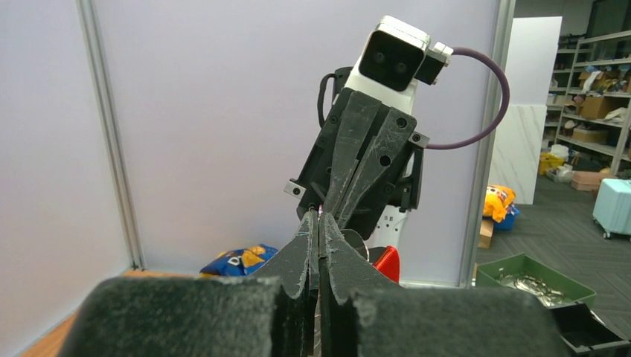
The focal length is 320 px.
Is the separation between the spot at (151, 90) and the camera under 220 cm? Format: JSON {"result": true}
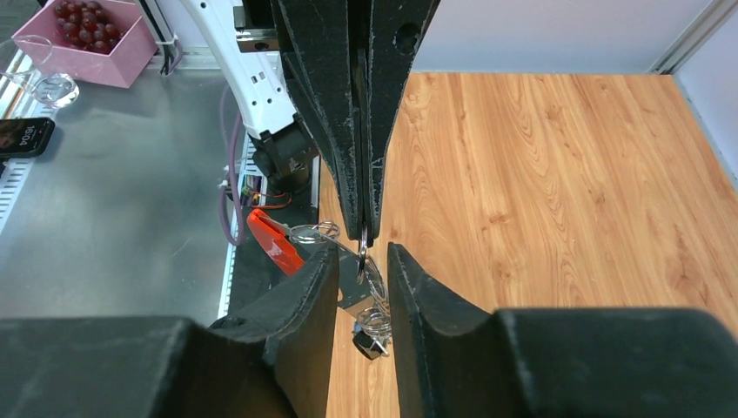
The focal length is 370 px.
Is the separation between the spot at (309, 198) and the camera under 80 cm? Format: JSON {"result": true}
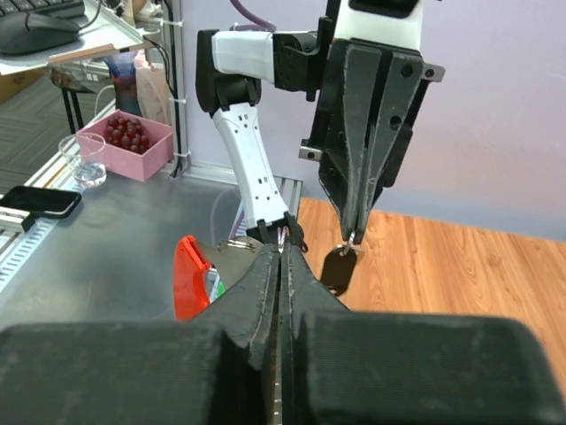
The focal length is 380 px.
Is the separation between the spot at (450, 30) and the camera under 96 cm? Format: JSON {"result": true}
